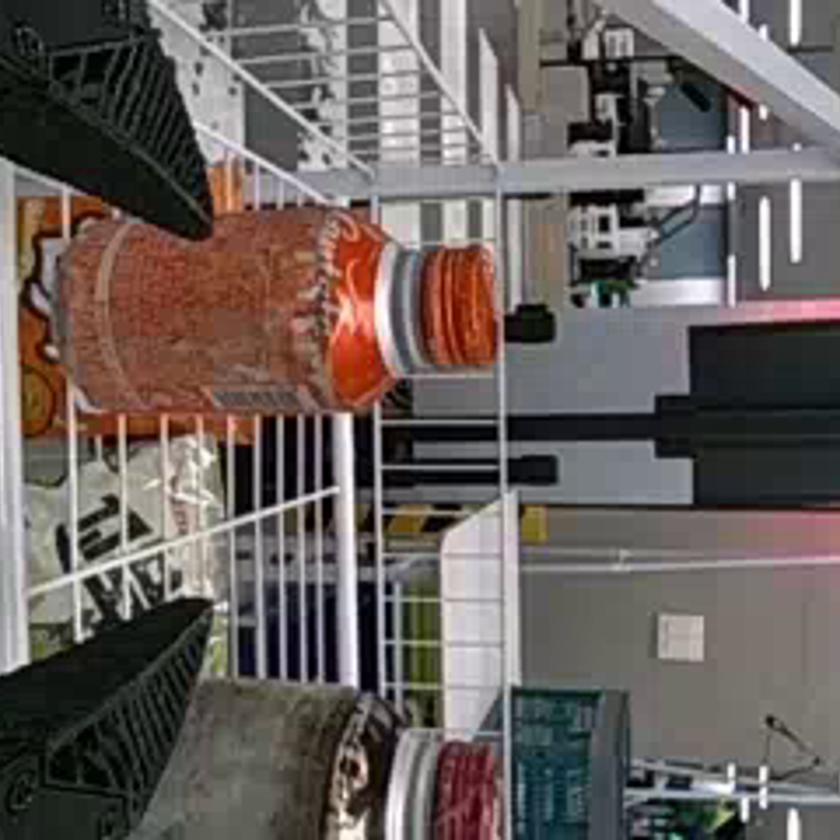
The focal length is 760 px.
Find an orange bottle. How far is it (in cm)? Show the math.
Position in the image: (278, 320)
Edges: (57, 309), (495, 309)
Size in pixels = 495 − 57 = 438 px
True size ≈ 13.1 cm
Distance from the camera = focal length × true size ÷ size in pixels = 760 × 13.1 ÷ 438 = 22.7 cm
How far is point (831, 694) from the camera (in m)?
1.95
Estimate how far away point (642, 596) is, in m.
2.07
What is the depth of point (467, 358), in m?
0.23
